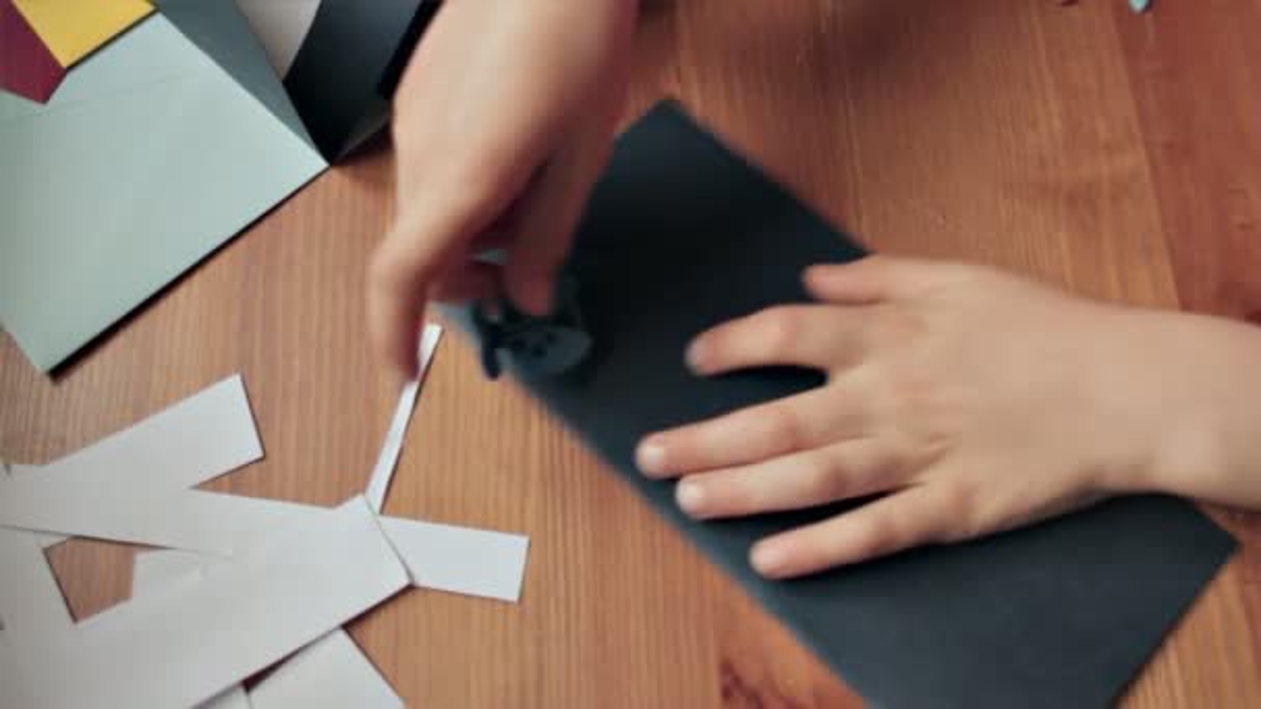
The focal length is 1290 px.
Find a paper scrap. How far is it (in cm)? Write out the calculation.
Position in the image: (166, 446)
Edge pixels: (15, 473), (251, 419)
Span in the image = √((251 - 15)² + (473 - 419)²) = 242 px
Real span ≈ 7.0 cm
Depth = focal length × real span / span in the image = 1290 × 7.0 / 242 = 37.3 cm
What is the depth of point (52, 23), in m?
0.424
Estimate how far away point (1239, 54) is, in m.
0.396
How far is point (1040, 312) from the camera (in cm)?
36.2
